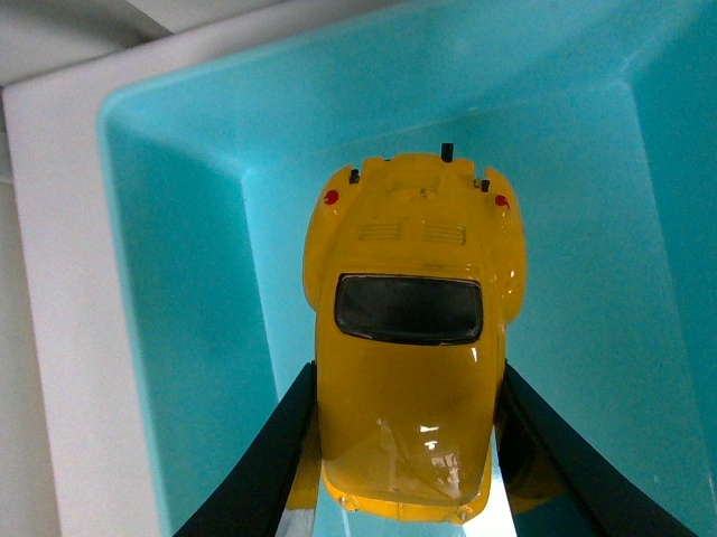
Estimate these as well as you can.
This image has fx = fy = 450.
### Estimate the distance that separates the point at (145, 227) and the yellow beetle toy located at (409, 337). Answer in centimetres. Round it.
The distance is about 15 cm.

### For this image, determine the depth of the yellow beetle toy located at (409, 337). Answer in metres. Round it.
It's about 0.08 m away.

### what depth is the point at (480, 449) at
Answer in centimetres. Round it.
Depth: 8 cm.

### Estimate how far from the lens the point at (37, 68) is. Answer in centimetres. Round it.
About 29 cm from the camera.

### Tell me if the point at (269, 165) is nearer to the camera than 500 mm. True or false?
True.

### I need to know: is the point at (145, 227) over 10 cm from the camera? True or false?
True.

